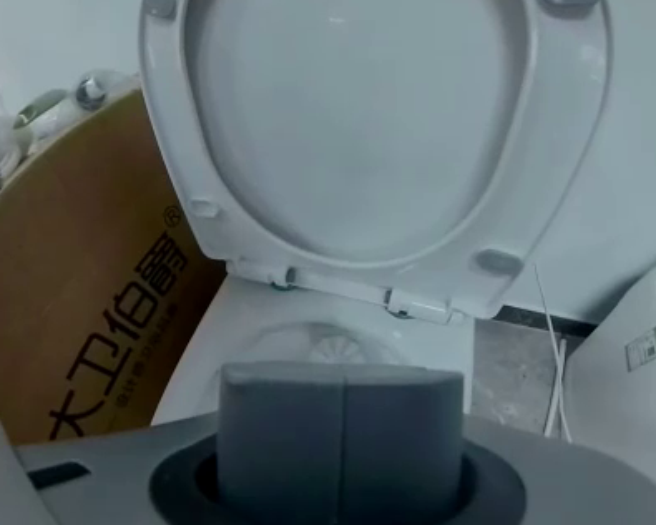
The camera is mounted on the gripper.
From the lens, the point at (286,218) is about 25 centimetres away.
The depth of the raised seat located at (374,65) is 14 centimetres.
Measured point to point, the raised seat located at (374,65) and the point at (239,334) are 33 centimetres apart.
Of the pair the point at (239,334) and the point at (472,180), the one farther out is the point at (239,334).
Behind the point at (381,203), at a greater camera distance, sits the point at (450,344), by 6 centimetres.
